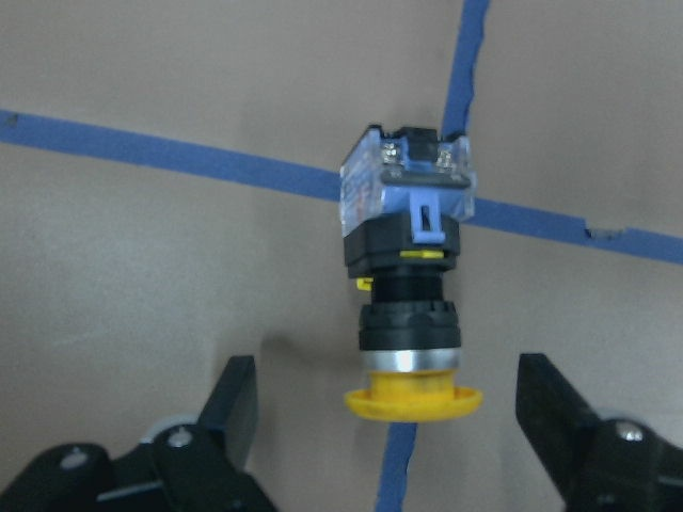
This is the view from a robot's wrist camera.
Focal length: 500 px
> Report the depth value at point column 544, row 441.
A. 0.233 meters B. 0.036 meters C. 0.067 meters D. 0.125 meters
D
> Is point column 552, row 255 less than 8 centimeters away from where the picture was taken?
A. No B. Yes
A
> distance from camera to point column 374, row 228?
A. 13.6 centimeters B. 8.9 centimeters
A
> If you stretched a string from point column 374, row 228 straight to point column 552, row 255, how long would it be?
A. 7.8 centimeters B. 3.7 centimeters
A
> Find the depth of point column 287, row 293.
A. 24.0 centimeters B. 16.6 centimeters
B
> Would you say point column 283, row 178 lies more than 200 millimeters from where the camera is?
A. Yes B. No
B
